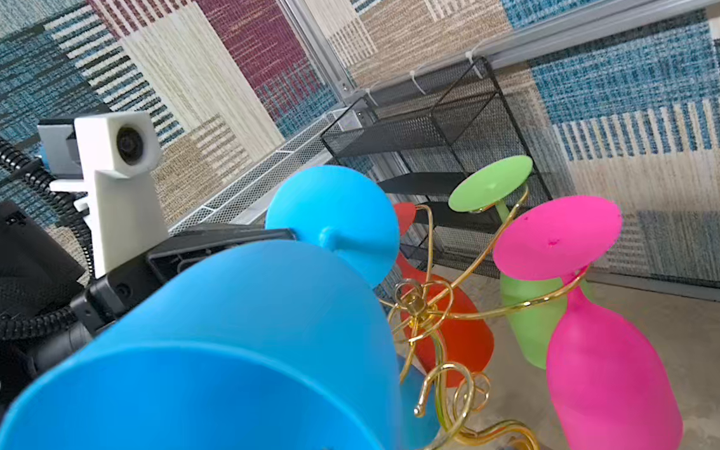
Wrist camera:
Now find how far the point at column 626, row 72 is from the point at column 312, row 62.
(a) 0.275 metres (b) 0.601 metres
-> b
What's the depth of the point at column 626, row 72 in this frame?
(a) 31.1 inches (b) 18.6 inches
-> b
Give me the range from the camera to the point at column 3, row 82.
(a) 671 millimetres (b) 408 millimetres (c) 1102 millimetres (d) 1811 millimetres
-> a
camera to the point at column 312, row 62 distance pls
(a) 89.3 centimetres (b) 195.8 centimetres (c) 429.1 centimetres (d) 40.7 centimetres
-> a
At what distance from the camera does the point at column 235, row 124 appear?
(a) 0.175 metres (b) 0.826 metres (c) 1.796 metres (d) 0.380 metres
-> b
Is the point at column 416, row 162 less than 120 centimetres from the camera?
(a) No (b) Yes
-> b
